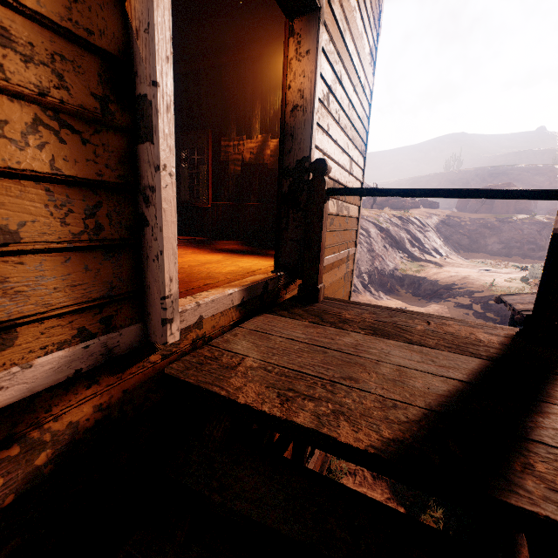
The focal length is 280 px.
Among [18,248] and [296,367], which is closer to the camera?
[18,248]

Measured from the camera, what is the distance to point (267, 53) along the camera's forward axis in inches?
218

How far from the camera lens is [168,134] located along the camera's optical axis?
3.53ft

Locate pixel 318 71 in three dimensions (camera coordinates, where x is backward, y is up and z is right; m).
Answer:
(-2.32, 1.73, 0.33)

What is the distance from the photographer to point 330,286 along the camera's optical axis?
4.18 meters

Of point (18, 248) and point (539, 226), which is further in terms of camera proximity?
point (539, 226)

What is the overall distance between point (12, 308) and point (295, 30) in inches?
109

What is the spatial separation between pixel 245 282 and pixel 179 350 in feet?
2.37

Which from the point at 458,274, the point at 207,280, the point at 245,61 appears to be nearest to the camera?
the point at 207,280

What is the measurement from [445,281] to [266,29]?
20.9 m

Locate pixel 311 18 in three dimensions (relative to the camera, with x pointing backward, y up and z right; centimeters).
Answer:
(-224, 209, 26)

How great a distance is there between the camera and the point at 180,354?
148 cm

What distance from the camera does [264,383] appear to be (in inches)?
47.3

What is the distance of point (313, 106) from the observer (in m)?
2.35

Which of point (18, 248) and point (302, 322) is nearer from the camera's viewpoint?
point (18, 248)

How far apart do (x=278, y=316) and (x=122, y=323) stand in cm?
109

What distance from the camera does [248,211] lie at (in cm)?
631

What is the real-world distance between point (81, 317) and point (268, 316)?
1201mm

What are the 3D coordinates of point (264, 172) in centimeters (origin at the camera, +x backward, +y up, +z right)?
(-603, 231, -31)

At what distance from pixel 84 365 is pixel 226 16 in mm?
6218

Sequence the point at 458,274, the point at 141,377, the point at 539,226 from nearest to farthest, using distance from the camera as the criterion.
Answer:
the point at 141,377, the point at 458,274, the point at 539,226

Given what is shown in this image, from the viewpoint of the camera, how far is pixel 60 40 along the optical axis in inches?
33.0

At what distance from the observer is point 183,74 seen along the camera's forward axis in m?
6.50
